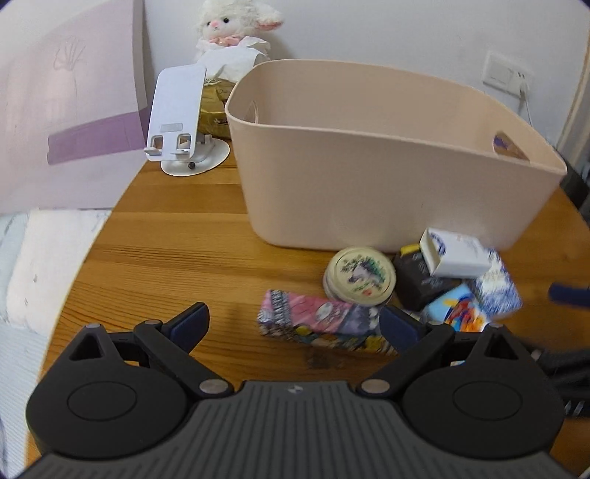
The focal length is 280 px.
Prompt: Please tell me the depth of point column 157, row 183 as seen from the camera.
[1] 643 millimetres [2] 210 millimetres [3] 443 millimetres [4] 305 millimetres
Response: 4

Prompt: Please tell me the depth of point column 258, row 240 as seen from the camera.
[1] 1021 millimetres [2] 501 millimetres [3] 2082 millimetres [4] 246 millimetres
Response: 4

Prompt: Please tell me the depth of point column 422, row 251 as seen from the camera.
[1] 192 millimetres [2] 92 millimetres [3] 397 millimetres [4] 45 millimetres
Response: 1

